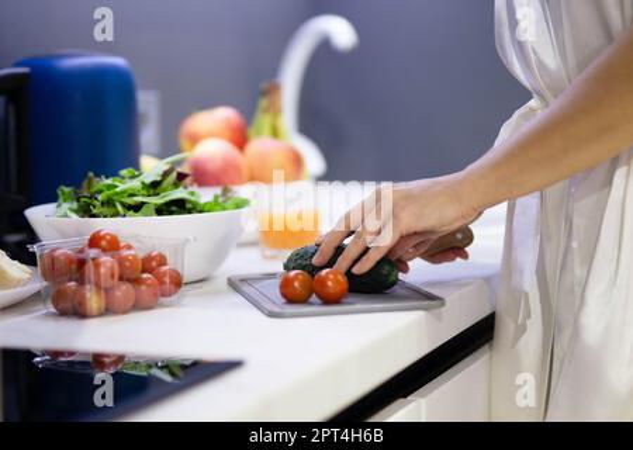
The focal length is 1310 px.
I'd like the distance from the camera to the white bowl seen at [190, 225]. I'd say 1.45 metres.
Tell me whether the spot at pixel [412, 328] is closer to the camera than the salad greens. Reply YES or NO. YES
Depth to the metal tray, please. About 1.30 metres.
Depth of the spot at pixel [127, 132] from the viewer? Looks like 1.77 metres.
Kindly provide the distance between the spot at pixel [61, 366] and the metal tray seen at [314, 307]. About 0.26 metres.
Is the glass of orange juice seen at [287, 217] set back farther from the camera than the cucumber? Reply YES or NO. YES
